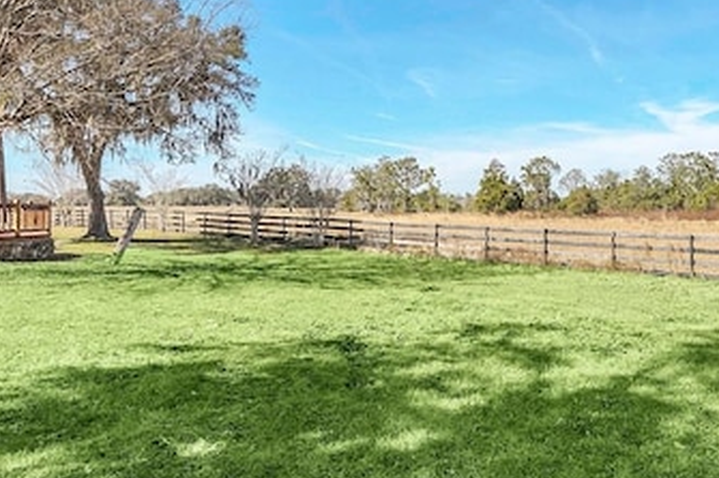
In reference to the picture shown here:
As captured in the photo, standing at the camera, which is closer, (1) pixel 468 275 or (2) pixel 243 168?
(1) pixel 468 275

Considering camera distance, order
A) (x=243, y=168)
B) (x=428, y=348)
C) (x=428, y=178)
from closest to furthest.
(x=428, y=348)
(x=243, y=168)
(x=428, y=178)

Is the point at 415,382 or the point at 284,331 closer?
the point at 415,382

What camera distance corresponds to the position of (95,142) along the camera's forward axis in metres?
26.5

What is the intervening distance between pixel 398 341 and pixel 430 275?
7609 mm

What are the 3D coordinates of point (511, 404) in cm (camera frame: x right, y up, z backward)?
(127, -134, -517)

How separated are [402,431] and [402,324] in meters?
3.83

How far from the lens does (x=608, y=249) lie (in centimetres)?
1718

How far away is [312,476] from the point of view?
158 inches

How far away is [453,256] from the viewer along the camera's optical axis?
2064 centimetres

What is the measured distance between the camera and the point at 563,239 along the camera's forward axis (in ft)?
64.2

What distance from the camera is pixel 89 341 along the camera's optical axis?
7808 mm

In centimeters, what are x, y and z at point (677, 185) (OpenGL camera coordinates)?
(2922, 485, -5432)

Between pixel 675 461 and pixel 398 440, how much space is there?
1840 millimetres

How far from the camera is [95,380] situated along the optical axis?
618 centimetres

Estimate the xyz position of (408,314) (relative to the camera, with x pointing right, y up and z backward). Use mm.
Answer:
(771, -1069, -9306)

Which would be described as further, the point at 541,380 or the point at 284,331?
the point at 284,331

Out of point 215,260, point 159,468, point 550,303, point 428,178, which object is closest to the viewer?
point 159,468

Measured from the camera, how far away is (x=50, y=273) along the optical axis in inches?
599

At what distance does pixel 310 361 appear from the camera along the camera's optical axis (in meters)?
6.66

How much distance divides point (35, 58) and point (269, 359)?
12443mm

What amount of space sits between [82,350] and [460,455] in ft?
15.5

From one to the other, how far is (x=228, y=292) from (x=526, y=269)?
26.6ft
